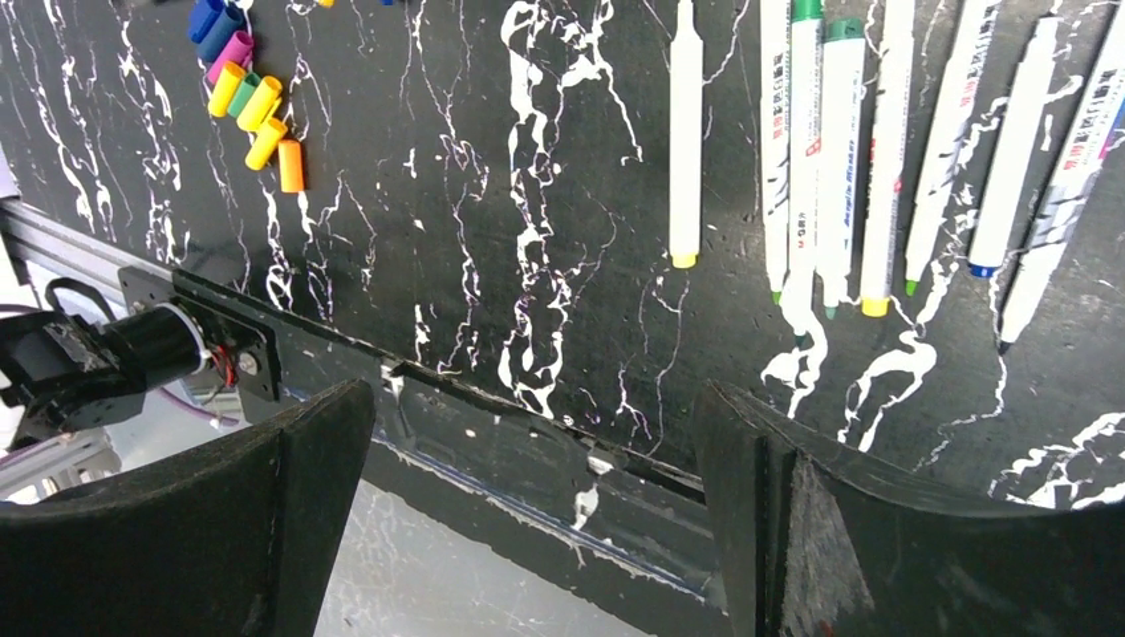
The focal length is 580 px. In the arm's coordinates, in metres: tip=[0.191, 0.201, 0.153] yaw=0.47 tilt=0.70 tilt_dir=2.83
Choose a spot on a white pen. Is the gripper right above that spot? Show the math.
White pen: pixel (1036, 67)
Where the gripper would land: (690, 261)
Gap right in the picture: about 0.104 m
Gap up in the picture: about 0.078 m
Picture right, in the arm's axes = (cos(yaw), sin(yaw)) = (cos(0.47), sin(0.47)) = (0.892, 0.453)
Picture up, in the arm's axes = (-sin(yaw), cos(yaw)) = (-0.453, 0.892)
Move = gap right * picture right + gap up * picture up = 0.104 * (0.892, 0.453) + 0.078 * (-0.453, 0.892) = (0.057, 0.117) m
Target = tip + move = (0.191, 0.201) + (0.057, 0.117) = (0.248, 0.318) m
Distance to move = sqrt(0.057^2 + 0.117^2) = 0.130 m
Lined up (within 0.02 m)? 0.130 >= 0.02, so no
